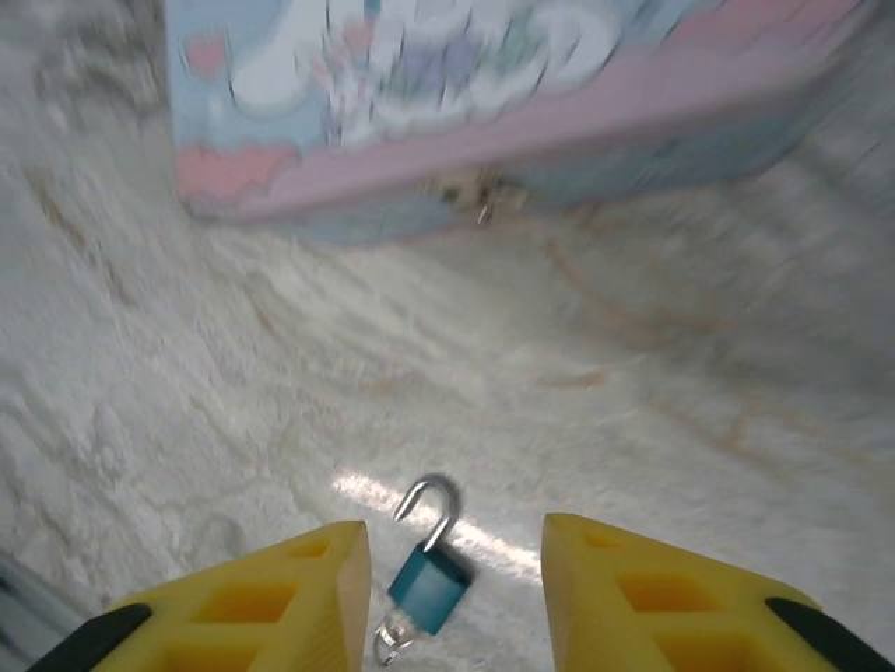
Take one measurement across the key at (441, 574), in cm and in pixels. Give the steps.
Physical size ~ 2.7 cm
Endpoints: (401, 568), (473, 579)
Apparent size = sqrt((473 - 401)**2 + (579 - 568)**2) = 73 px
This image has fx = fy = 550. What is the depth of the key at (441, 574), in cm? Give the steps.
Distance from the camera = focal length * physical size / apparent size = 550 * 2.7 / 73 = 20.3 cm
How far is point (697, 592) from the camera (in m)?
0.07
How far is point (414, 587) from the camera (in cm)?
20.0
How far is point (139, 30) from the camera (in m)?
0.28
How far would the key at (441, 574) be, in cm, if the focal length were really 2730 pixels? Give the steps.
Distance from the camera = focal length * physical size / apparent size = 2730 * 2.7 / 73 = 101.0 cm
